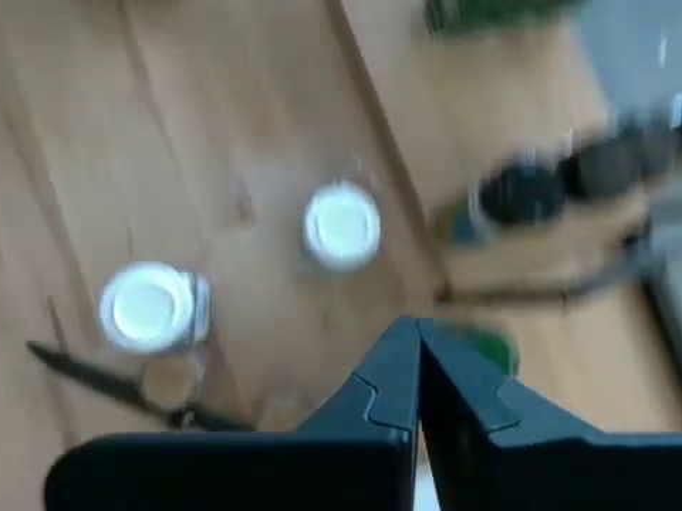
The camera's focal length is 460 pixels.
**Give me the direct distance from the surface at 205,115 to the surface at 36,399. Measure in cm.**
Around 23.5 centimeters, point to point.

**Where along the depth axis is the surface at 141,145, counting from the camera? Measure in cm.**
Looks like 35.7 centimeters.

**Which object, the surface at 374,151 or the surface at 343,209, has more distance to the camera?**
The surface at 374,151, by depth.

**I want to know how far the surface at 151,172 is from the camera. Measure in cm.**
I'd say 35.6 centimeters.

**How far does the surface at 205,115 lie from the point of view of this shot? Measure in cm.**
36.9 centimeters or so.

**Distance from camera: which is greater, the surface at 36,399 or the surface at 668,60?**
The surface at 668,60 is deeper.

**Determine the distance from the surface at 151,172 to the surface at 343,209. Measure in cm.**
It comes to 17.2 centimeters.

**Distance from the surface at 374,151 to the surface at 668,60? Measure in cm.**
approx 161.6 centimeters

